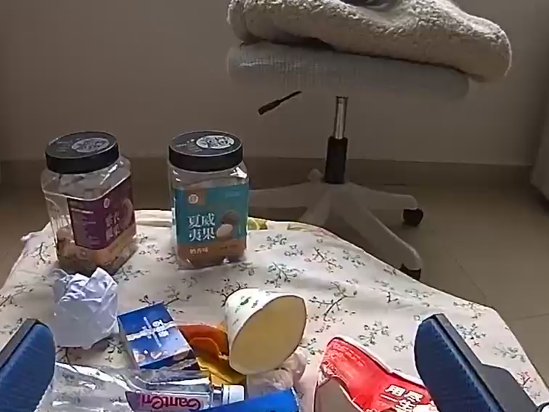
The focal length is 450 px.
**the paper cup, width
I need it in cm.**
7

